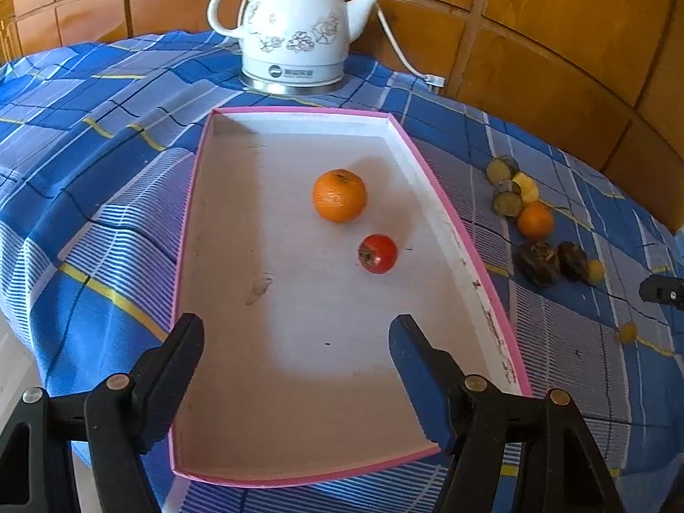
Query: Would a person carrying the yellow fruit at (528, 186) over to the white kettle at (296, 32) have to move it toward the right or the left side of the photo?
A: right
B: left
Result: B
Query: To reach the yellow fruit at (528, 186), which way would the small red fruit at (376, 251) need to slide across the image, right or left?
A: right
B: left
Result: A
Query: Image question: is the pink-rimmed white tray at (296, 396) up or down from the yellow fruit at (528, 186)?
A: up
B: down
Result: B
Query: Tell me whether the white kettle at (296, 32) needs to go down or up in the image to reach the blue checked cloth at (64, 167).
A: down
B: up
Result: A
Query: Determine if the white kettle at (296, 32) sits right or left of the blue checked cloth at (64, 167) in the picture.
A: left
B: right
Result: B
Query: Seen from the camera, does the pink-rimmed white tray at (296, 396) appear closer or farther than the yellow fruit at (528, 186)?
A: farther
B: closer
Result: B
